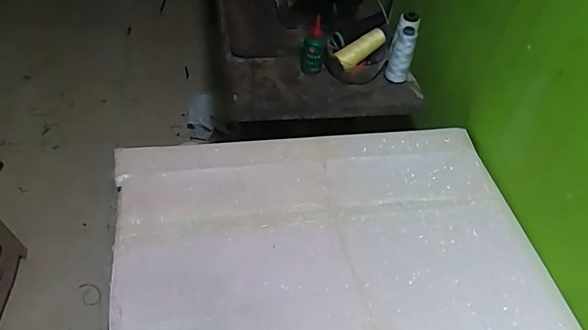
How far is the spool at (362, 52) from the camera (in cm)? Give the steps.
Edges: (340, 63), (385, 35)
Physical size ~ 10.6 cm
Size in the image = sqrt((385 - 340)**2 + (63 - 35)**2) = 53 px
Focal length ~ 470 px
Distance from the camera = focal length * physical size / size in the image = 470 * 10.6 / 53 = 94.0 cm
